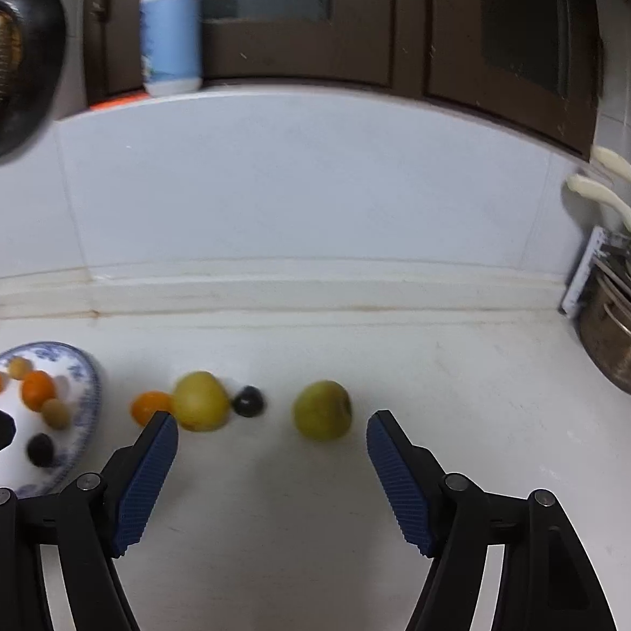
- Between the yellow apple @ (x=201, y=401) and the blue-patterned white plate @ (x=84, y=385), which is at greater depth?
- The blue-patterned white plate sits farther back.
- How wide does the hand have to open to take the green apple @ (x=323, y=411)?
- I'd put it at 4.6 cm.
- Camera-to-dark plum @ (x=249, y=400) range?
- About 27.0 cm.
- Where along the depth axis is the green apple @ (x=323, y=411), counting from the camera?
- It's roughly 23.7 cm from the lens.
